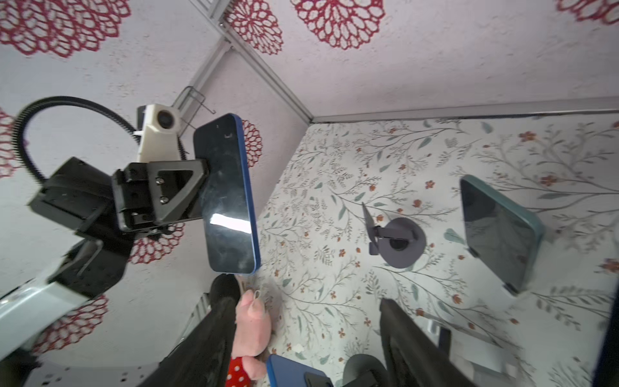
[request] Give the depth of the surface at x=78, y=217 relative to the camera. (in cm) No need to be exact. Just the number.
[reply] 26
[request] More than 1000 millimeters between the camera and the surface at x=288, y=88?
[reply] no
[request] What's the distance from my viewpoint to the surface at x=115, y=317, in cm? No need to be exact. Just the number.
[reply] 65
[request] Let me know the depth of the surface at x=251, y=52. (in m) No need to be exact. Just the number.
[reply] 0.70
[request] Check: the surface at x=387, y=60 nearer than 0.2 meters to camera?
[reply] no
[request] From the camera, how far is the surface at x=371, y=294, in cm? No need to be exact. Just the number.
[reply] 38
